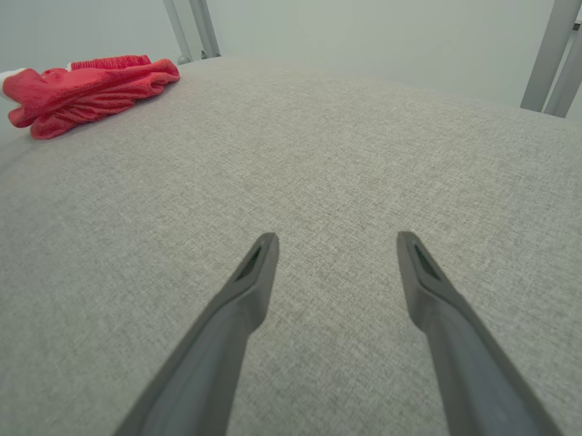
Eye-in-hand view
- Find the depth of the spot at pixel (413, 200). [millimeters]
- 168 millimetres
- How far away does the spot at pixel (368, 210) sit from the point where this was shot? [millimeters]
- 168 millimetres
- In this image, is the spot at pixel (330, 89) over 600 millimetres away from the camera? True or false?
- false
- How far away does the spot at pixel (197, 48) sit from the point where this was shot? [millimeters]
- 1106 millimetres
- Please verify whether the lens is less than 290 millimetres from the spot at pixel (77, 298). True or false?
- true
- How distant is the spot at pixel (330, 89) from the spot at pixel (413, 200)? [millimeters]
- 205 millimetres
